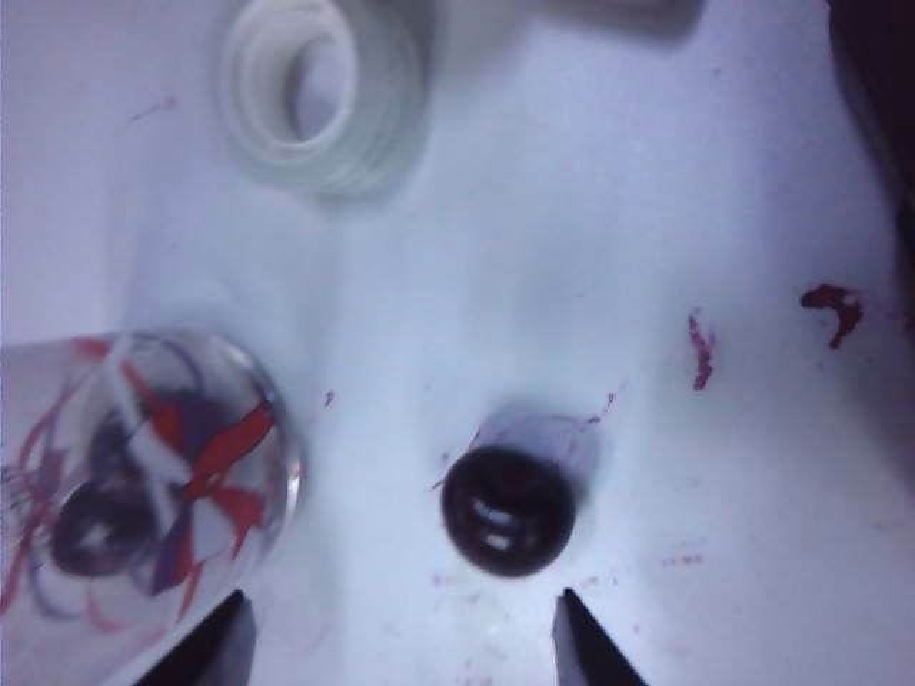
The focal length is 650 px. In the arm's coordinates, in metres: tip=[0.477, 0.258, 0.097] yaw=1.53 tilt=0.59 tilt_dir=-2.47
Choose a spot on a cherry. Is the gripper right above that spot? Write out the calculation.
Cherry: pixel (506, 509)
Going straight down, the gripper lands at: (498, 507)
Offset right in the image ≈ 0.001 m
Offset up in the image ≈ 0.000 m
Image right, in the arm's axes = (cos(yaw), sin(yaw)) = (cos(1.53), sin(1.53)) = (0.041, 0.999)
Image up, in the arm's axes = (-sin(yaw), cos(yaw)) = (-0.999, 0.041)
Move = offset right · image right + offset up · image up = 0.001 · (0.041, 0.999) + 0.000 · (-0.999, 0.041) = (0.000, 0.001) m
Target = tip + move = (0.477, 0.258) + (0.000, 0.001) = (0.477, 0.259) m
Distance to move = √(0.000² + 0.001²) = 0.001 m
Lined up (within 0.02 m)? 0.001 < 0.02, so yes
